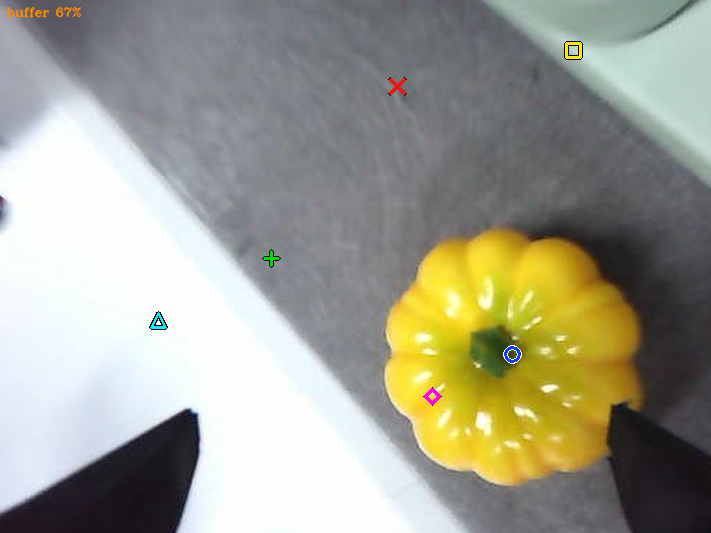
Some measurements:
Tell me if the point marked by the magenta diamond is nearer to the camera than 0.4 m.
Yes.
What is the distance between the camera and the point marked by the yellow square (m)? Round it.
0.18
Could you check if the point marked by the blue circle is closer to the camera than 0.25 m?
Yes.
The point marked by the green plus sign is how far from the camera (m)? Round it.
0.28
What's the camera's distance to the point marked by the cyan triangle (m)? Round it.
0.30
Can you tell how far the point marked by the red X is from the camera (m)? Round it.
0.26
